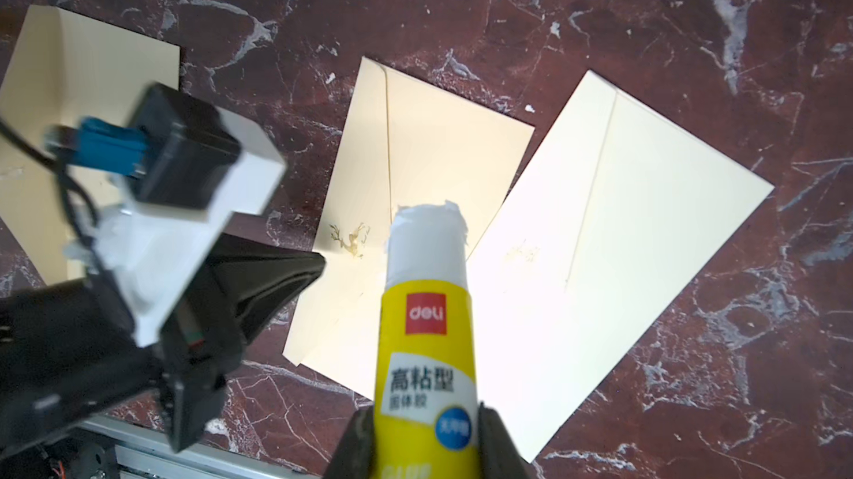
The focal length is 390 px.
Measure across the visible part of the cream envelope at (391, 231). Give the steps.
Actual span ≈ 21.9 cm
Edges: (331, 378), (449, 93)
Span in pixels = sqrt((449 - 331)^2 + (378 - 93)^2) = 308 px
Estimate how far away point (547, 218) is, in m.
0.234
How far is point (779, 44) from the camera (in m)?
0.188
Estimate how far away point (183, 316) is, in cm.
17.0
